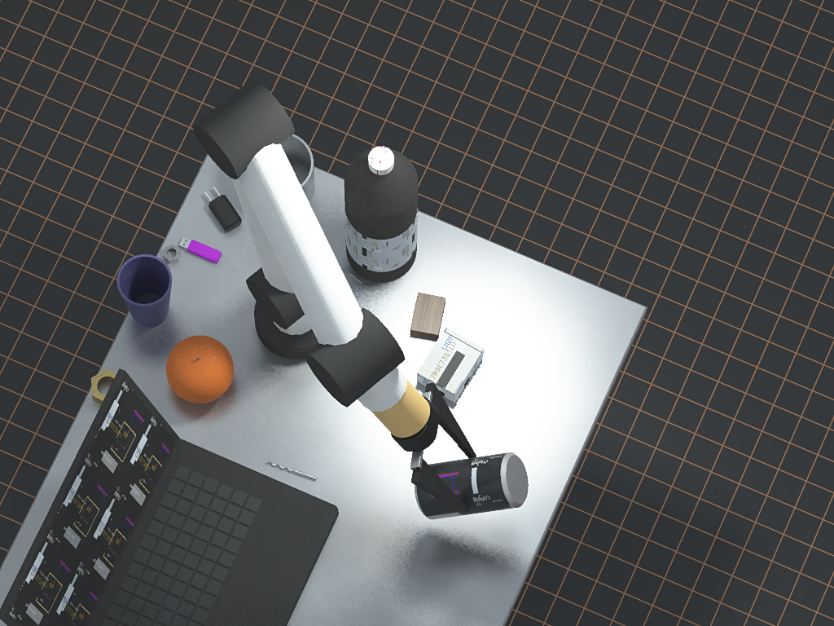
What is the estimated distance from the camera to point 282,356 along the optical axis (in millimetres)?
4564

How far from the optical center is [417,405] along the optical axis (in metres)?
4.244

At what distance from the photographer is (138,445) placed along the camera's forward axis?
14.542ft

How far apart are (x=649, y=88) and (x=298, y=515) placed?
116.9cm

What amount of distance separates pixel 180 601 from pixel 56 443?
0.804 metres

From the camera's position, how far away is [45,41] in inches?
212.99

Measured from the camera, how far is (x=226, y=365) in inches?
177.25

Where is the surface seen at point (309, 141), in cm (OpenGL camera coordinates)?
(-15.5, 24.7, -536.3)

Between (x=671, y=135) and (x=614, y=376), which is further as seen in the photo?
(x=671, y=135)

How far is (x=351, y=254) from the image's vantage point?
4.566 m

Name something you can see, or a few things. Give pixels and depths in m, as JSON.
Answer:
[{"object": "cup", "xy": [146, 288], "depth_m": 4.581}, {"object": "charger", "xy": [224, 212], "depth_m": 4.613}]

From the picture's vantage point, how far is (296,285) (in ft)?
13.606

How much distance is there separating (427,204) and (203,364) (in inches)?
36.02

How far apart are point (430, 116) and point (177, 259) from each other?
2.835ft

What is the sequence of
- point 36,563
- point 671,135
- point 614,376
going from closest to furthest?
point 36,563, point 614,376, point 671,135

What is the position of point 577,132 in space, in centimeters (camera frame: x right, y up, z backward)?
(23.1, 26.1, -537.0)

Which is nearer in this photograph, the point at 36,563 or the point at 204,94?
the point at 36,563

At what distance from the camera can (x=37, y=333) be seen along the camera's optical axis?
17.272ft
